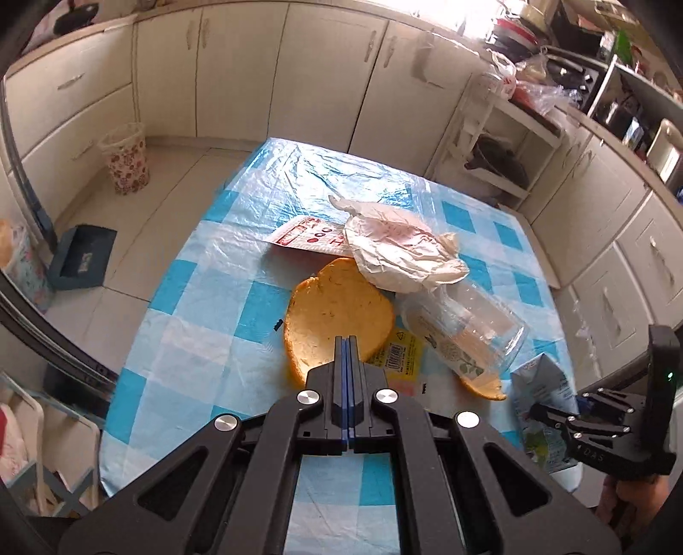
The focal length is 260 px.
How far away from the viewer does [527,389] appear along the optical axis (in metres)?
0.186

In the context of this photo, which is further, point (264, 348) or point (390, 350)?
point (390, 350)

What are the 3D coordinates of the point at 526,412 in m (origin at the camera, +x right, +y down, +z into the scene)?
(0.180, 0.131, 0.181)

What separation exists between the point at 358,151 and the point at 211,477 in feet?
3.838

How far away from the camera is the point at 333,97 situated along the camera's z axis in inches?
33.97

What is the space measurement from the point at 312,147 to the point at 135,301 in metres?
0.635

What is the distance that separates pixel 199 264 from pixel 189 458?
0.661 ft

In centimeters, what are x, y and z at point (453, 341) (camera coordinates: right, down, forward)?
(8.5, 4.8, 18.0)

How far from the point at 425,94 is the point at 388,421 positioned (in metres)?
1.097

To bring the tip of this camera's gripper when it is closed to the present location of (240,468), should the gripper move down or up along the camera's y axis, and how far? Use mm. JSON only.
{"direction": "down", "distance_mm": 18}

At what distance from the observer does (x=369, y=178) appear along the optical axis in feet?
1.219

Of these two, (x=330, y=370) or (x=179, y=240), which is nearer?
(x=330, y=370)

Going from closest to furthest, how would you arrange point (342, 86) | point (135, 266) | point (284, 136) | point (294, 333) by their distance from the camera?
1. point (294, 333)
2. point (135, 266)
3. point (342, 86)
4. point (284, 136)

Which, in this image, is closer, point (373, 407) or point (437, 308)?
point (373, 407)

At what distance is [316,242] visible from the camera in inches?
9.39

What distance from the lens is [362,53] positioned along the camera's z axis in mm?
703

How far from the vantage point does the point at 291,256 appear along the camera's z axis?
0.251 meters

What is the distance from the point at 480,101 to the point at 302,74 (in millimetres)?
671

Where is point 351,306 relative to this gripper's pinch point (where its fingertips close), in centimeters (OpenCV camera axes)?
(0.9, -1.3, 6.1)

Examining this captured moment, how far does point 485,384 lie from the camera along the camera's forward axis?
180 mm

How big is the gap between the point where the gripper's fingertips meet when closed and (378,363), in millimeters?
86

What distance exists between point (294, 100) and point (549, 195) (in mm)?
1073

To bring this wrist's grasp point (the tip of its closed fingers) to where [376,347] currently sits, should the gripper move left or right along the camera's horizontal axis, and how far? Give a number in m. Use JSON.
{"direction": "right", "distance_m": 0.027}

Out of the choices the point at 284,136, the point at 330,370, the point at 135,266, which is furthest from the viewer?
the point at 284,136

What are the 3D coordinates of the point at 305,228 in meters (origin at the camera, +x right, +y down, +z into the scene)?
(-0.034, -0.049, 0.259)

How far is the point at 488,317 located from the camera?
17.8 cm

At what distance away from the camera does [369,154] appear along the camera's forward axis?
3.449 feet
